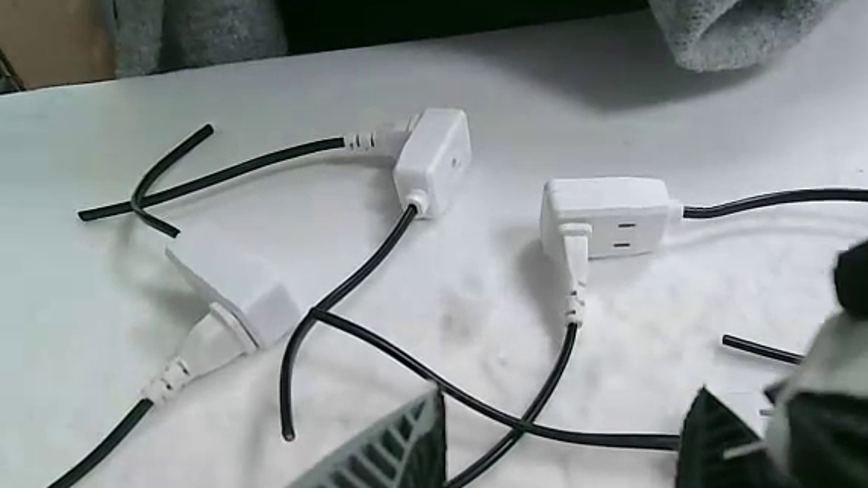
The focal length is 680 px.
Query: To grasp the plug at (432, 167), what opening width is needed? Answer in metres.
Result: The breadth of the plug at (432, 167) is about 0.027 m.
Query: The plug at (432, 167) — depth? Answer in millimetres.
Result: In camera coordinates, the plug at (432, 167) has a depth of 252 mm.
